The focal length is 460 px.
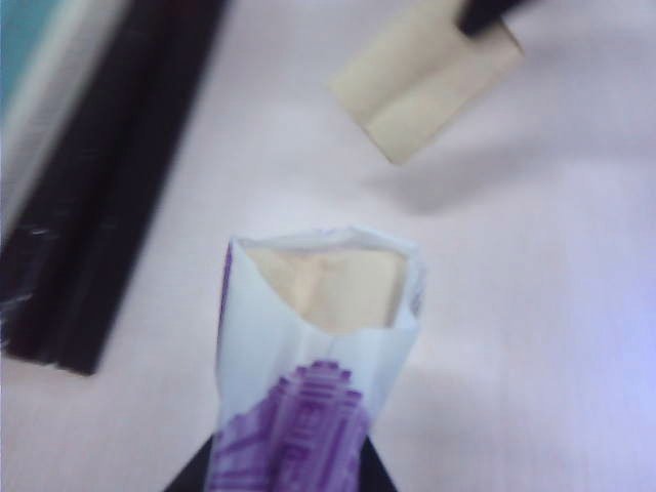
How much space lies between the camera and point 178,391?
0.731ft

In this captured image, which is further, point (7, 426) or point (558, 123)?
point (558, 123)

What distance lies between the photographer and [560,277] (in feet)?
0.738

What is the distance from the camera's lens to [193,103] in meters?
0.298

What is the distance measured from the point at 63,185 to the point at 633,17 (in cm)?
33.8

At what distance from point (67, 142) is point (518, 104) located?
9.57 inches

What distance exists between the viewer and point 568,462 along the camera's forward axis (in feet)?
0.633

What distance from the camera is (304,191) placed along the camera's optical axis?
26.1 cm

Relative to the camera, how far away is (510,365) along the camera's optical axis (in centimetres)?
21.1

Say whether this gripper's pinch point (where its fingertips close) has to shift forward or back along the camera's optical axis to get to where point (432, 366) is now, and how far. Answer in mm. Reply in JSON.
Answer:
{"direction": "forward", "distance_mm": 120}

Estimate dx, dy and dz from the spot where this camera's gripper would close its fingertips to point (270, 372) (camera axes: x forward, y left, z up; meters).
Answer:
(-0.013, 0.002, 0.016)

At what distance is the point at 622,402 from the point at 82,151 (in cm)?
27.9

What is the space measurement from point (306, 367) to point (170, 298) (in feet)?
0.594

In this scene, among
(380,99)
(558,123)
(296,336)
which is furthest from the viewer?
(558,123)

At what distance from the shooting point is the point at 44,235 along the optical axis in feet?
0.701

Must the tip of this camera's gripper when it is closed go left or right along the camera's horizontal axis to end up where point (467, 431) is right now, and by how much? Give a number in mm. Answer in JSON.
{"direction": "right", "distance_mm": 66}

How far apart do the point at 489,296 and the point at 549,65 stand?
15.1 centimetres

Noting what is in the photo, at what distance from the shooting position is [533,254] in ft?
0.757

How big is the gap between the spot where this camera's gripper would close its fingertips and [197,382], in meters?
0.144

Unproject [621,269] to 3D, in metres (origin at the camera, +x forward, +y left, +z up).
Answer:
(0.223, -0.136, -0.010)

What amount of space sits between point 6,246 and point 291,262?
0.179 m

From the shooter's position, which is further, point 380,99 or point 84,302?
point 84,302

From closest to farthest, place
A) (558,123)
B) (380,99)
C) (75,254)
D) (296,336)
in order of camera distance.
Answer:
1. (296,336)
2. (380,99)
3. (75,254)
4. (558,123)

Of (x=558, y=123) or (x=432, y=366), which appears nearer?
(x=432, y=366)

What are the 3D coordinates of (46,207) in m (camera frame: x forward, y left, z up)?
(0.218, 0.135, 0.019)

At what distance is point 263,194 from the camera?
26.4 centimetres

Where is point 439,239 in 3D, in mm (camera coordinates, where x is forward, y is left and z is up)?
(240, -53, 4)
